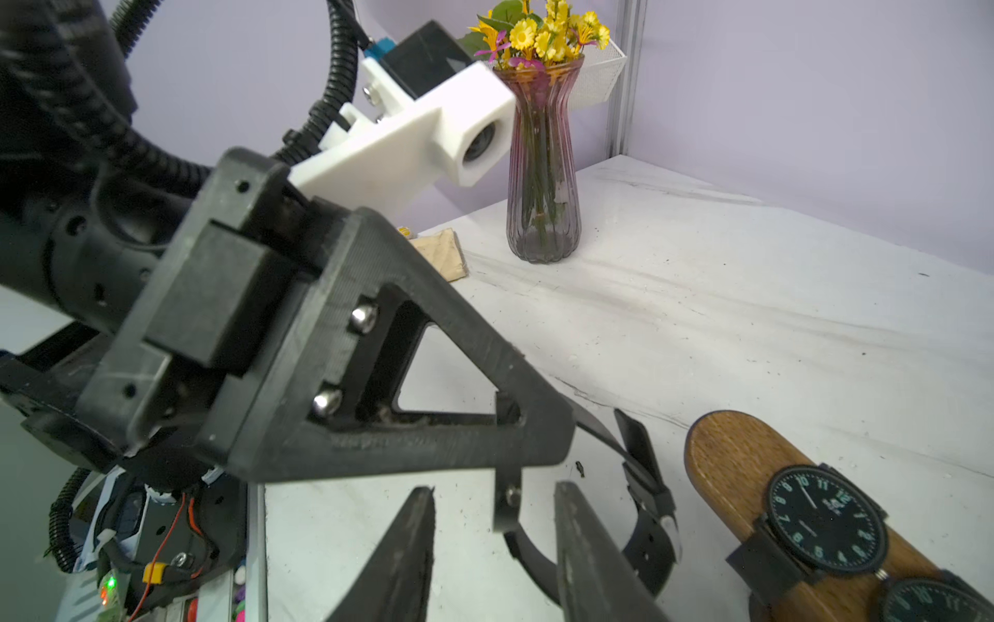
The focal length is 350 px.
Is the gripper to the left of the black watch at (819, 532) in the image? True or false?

true

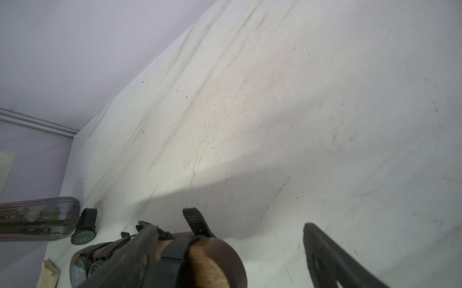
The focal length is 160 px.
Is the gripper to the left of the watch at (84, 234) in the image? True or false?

false

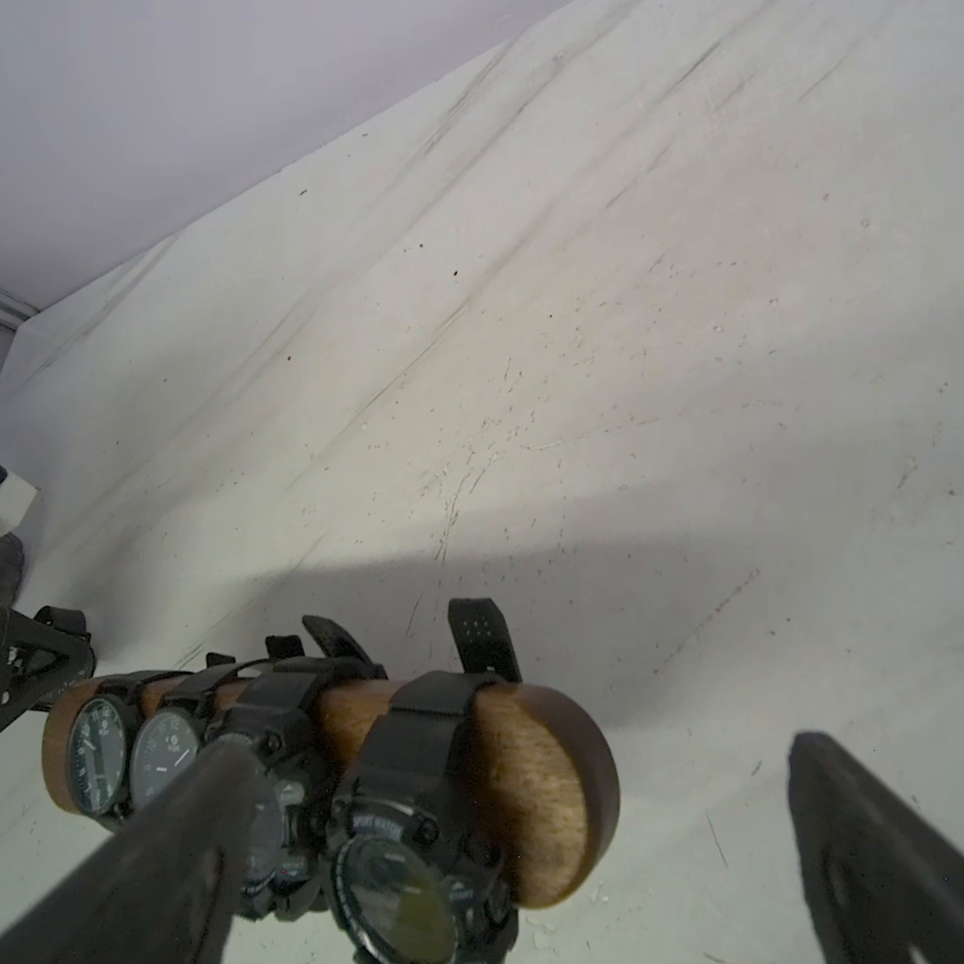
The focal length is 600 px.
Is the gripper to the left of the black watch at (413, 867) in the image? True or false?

false

